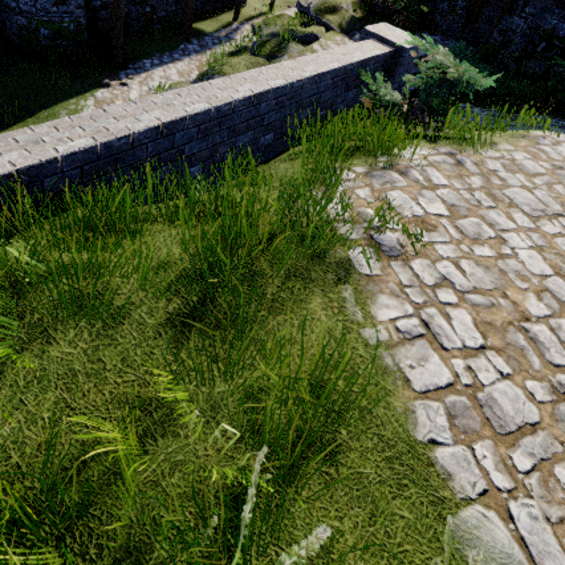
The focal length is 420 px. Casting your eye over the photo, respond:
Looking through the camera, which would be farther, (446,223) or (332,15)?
(332,15)

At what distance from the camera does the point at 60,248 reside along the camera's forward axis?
2907 millimetres

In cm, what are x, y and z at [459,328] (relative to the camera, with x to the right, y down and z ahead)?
(130, 32, 324)

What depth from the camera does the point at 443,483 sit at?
2.43m

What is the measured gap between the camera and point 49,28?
12.5m

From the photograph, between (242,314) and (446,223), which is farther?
(446,223)

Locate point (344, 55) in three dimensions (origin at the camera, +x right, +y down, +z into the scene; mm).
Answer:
(1025, -3834, 6930)

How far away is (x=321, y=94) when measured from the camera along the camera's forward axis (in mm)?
6615

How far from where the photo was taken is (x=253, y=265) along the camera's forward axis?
3121mm

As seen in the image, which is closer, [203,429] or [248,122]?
[203,429]

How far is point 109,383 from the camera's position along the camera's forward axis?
237 cm

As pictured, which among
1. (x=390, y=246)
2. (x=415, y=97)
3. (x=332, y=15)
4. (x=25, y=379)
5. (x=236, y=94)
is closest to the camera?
(x=25, y=379)

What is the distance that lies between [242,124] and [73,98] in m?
9.00

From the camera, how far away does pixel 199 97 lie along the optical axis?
4.71 metres

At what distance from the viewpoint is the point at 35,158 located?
3.32m

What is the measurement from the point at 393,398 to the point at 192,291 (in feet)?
4.73

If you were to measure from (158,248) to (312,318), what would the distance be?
1.25 metres

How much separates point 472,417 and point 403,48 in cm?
734

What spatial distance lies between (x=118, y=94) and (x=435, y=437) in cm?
1313

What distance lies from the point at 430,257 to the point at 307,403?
1962mm

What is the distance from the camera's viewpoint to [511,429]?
110 inches

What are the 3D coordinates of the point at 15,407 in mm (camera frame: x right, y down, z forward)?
(-1345, 623, 2110)

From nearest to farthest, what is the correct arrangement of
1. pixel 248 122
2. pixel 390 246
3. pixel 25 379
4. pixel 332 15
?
pixel 25 379, pixel 390 246, pixel 248 122, pixel 332 15
